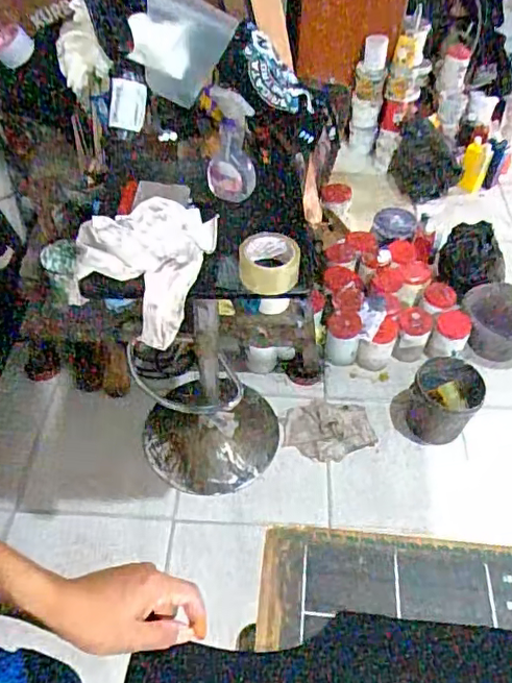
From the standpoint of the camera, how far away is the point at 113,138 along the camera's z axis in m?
1.201

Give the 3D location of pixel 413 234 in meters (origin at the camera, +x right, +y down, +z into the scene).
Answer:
(0.541, -0.369, 1.982)

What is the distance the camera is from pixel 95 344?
1574 millimetres

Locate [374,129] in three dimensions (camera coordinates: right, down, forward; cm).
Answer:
(51.0, -90.8, 247.5)

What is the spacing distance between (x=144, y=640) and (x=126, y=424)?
1.061 meters

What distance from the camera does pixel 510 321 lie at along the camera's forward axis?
1807 mm

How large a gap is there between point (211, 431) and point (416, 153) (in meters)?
1.597

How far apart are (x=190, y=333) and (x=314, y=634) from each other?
2.598 ft

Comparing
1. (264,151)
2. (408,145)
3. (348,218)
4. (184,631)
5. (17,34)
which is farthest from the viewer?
(408,145)

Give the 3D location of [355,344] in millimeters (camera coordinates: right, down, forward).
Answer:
(300, 9, 1755)

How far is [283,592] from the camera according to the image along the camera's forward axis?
2.029 feet

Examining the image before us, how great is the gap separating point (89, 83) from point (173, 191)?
30.4 centimetres

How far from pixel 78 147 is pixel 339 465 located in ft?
3.536

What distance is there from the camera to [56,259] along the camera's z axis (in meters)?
1.451

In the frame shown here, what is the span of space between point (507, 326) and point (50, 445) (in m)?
1.384

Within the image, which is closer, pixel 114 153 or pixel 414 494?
pixel 114 153

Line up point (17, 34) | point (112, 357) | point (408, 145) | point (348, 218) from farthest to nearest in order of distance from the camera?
point (408, 145) > point (348, 218) > point (112, 357) > point (17, 34)

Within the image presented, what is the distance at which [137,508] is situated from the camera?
1493 mm

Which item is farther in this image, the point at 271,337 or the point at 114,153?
the point at 271,337

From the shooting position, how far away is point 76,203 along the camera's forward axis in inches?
57.01

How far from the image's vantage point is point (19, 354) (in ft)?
5.192

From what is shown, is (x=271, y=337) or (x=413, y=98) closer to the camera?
(x=271, y=337)

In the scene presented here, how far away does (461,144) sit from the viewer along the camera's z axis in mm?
2600
